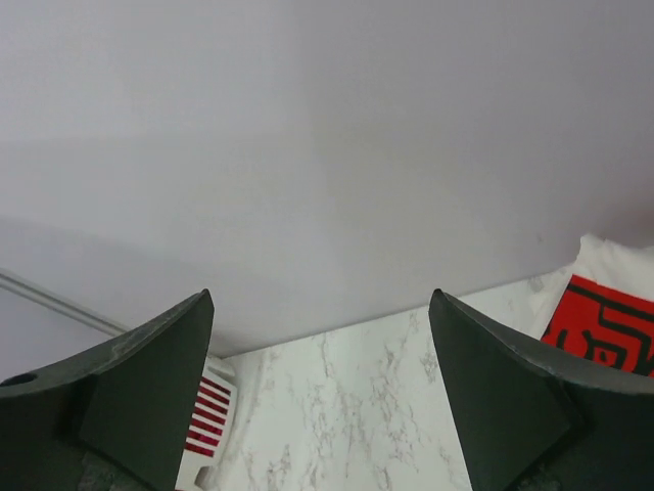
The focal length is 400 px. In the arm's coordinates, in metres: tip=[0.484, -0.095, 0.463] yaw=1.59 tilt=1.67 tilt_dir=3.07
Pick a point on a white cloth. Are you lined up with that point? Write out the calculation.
White cloth: at (616, 266)
Where the gripper would land if lowered straight down: below the image
Error right in the image ≈ 0.119 m
Error up in the image ≈ 0.163 m
Image right, in the arm's axes = (cos(yaw), sin(yaw)) = (cos(1.59), sin(1.59)) = (-0.019, 1.000)
Image up, in the arm's axes = (-sin(yaw), cos(yaw)) = (-1.000, -0.019)
Move = error right × image right + error up × image up = 0.119 × (-0.019, 1.000) + 0.163 × (-1.000, -0.019) = (-0.165, 0.116) m
Target = tip + move = (0.484, -0.095) + (-0.165, 0.116) = (0.319, 0.021) m
Length of the move = √((-0.165)² + 0.116²) = 0.202 m
Lined up (within 0.02 m)? 0.202 ≥ 0.02, so no
